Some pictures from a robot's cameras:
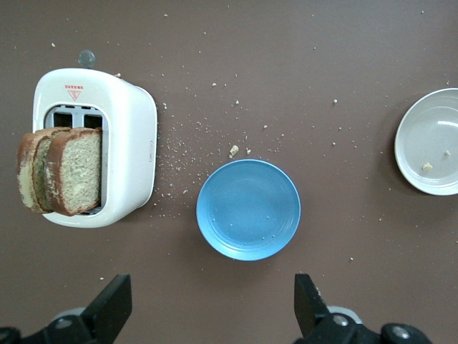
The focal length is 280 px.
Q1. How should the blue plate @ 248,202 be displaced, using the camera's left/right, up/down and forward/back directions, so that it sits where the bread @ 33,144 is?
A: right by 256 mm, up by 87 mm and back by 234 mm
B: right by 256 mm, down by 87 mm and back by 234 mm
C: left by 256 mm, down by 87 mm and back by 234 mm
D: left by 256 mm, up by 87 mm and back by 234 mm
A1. D

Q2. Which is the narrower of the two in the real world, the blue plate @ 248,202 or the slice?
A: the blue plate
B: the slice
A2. B

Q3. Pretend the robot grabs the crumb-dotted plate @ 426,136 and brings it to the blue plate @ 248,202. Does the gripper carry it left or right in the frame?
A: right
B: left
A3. B

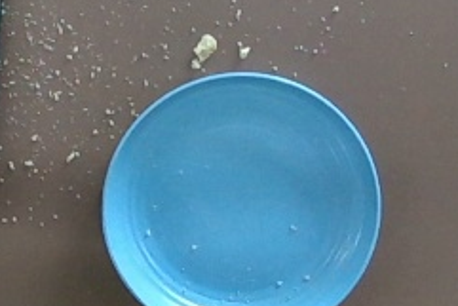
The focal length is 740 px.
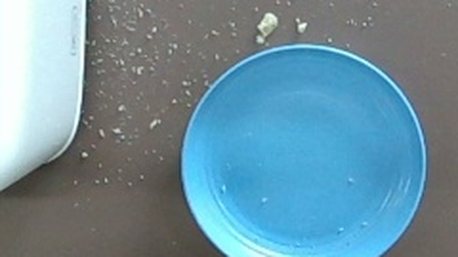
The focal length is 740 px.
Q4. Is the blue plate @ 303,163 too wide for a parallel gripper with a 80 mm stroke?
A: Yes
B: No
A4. A

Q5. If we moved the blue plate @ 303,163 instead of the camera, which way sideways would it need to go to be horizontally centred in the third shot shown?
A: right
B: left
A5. B

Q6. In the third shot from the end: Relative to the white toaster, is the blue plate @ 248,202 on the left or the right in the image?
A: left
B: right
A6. B

